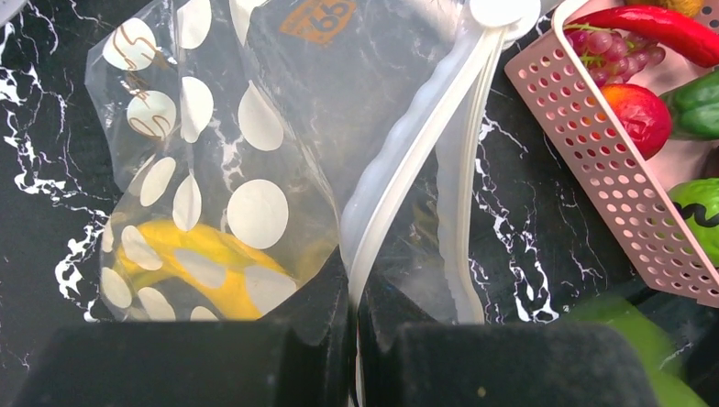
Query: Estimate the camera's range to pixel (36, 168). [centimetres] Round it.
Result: 28
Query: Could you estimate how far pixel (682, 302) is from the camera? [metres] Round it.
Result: 0.41
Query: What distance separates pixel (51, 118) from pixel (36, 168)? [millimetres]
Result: 37
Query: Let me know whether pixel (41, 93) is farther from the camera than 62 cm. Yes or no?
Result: No.
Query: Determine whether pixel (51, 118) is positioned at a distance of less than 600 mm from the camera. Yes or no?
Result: Yes.
